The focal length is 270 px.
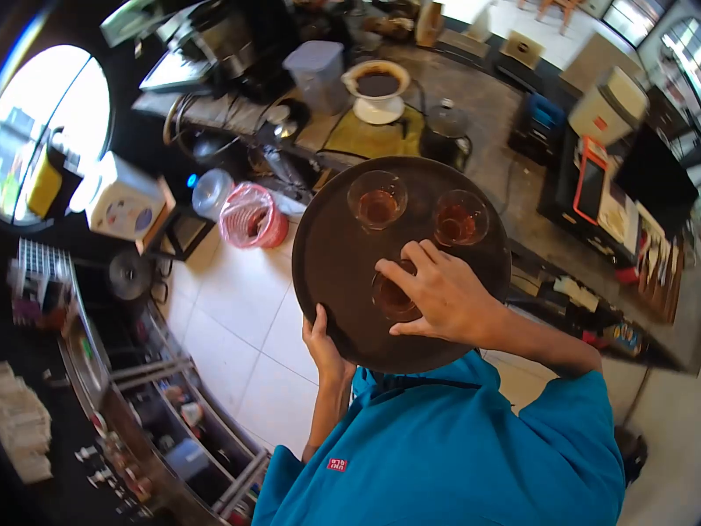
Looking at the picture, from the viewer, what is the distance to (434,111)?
46.3 centimetres

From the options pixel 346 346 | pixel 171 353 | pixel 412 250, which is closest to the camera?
pixel 412 250

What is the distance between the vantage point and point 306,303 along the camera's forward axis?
0.41m

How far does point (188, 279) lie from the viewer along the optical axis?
170.0 centimetres

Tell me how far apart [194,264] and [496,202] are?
1868mm

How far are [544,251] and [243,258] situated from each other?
1.65 metres

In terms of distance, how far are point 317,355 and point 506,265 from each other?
324 millimetres

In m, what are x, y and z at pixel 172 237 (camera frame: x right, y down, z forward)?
(-1.339, -0.193, 1.680)

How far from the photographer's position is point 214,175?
4.278ft

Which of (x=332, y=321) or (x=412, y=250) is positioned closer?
(x=412, y=250)

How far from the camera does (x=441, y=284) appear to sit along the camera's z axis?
0.882 feet

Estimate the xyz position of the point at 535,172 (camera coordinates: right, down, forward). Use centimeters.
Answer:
(47.2, -24.0, 54.6)

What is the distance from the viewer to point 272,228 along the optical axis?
4.341 ft

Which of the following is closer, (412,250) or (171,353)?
(412,250)

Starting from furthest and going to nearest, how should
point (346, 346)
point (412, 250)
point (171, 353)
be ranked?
point (171, 353)
point (346, 346)
point (412, 250)

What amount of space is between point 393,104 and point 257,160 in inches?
52.71

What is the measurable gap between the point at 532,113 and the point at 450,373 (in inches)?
26.10

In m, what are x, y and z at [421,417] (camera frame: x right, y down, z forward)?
(0.092, 0.207, 0.307)

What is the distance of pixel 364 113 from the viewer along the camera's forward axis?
0.52 m

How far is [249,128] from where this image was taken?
0.69 m

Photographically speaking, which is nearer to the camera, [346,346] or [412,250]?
[412,250]

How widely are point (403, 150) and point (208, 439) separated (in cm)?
189.9

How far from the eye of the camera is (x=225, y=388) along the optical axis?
61.38 inches
